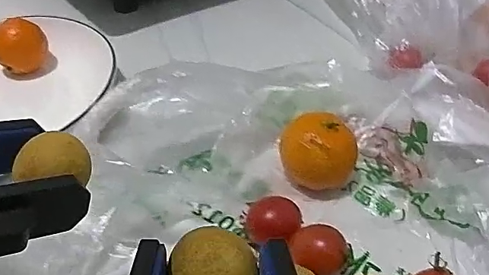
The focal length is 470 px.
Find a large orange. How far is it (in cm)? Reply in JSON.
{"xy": [316, 148], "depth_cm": 24.8}
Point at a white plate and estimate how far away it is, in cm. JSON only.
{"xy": [55, 96], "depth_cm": 32.2}
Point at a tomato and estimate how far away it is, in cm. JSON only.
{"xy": [316, 248], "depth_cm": 21.0}
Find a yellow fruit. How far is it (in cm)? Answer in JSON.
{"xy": [211, 268], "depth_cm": 11.5}
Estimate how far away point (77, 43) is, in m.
0.349
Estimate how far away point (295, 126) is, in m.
0.260
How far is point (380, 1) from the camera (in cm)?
37.4
